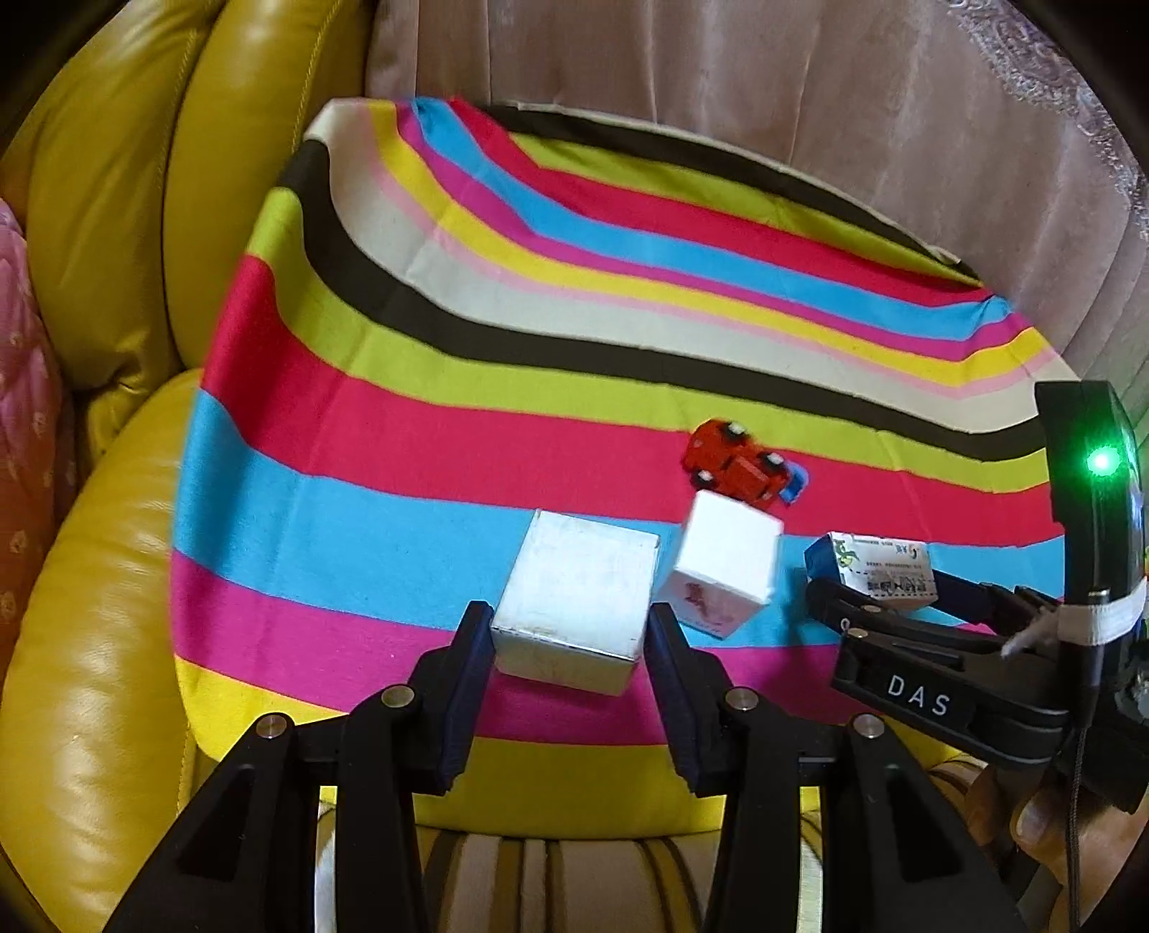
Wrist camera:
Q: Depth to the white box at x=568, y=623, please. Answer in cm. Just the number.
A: 10.8
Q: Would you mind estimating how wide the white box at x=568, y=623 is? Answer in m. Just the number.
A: 0.037
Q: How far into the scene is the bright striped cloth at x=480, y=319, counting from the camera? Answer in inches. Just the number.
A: 11.3
